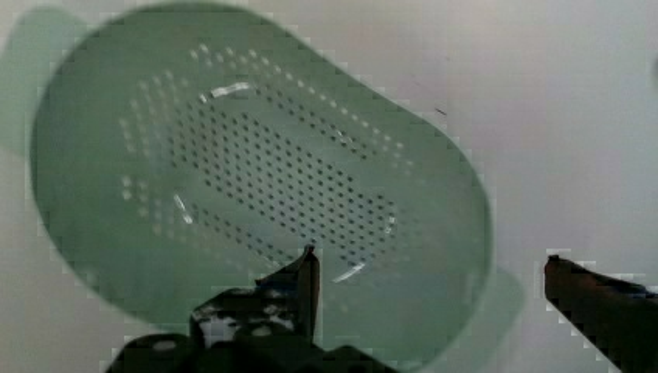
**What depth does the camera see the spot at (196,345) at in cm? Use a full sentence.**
The camera is separated from the spot at (196,345) by 9.7 centimeters.

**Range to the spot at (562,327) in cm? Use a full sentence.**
The spot at (562,327) has a depth from the camera of 30.7 centimeters.

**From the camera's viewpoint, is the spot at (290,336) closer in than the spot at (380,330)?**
yes

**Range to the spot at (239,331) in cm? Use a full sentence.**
From where the picture was taken, the spot at (239,331) is about 10.4 centimeters away.

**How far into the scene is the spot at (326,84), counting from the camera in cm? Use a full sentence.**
The spot at (326,84) has a depth from the camera of 29.9 centimeters.

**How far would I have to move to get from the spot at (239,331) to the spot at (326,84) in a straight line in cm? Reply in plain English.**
Straight-line distance, the spot at (239,331) to the spot at (326,84): 21.7 centimeters.

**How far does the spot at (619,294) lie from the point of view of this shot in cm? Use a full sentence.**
The camera sees the spot at (619,294) at a depth of 12.8 centimeters.

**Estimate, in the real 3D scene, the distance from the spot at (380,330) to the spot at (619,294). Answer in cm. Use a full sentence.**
The real-world distance between the spot at (380,330) and the spot at (619,294) is approximately 20.4 centimeters.

